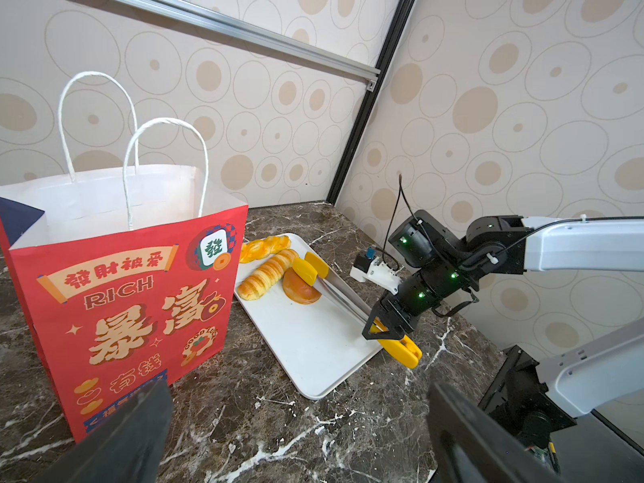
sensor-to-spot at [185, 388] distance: 38.9cm
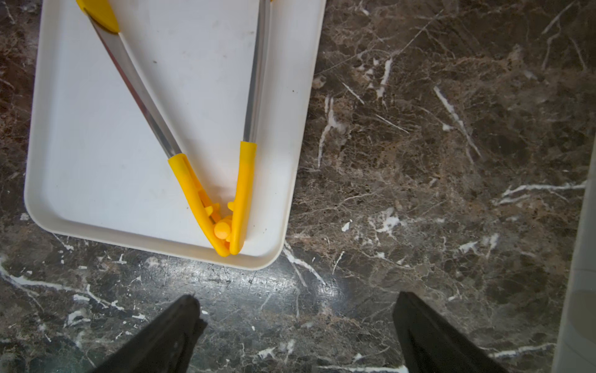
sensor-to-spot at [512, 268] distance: 23.0cm
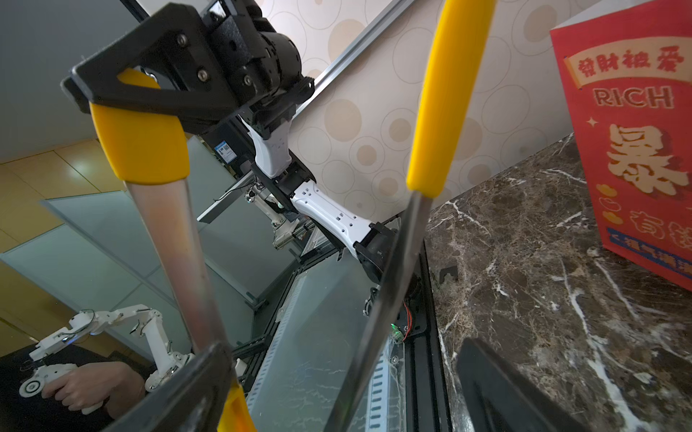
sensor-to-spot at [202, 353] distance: 8.2cm
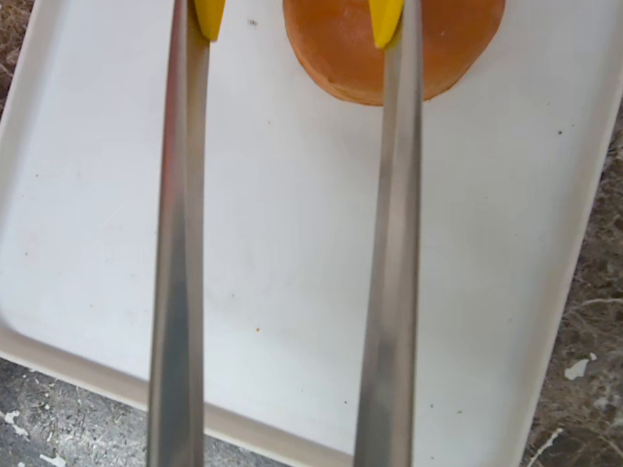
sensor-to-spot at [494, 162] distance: 21.5cm
